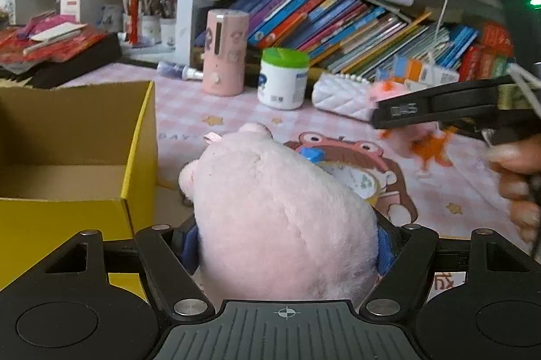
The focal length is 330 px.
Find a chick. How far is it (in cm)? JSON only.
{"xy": [419, 132], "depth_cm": 19.1}
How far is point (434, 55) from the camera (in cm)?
67.7
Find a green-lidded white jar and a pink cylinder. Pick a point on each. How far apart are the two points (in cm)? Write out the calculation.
Green-lidded white jar: at (283, 79), depth: about 58.5 cm
Pink cylinder: at (226, 53), depth: about 59.7 cm
Difference in the image plane: about 12.1 cm
Depth difference = 59.7 - 58.5 = 1.2 cm
Straight-line distance = sqrt(difference in the image plane^2 + depth difference^2) = sqrt(12.1^2 + 1.2^2) = 12.2 cm
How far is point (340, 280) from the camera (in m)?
0.100
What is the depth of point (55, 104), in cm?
32.8
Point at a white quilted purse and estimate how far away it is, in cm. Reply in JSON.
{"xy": [340, 97], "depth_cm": 60.2}
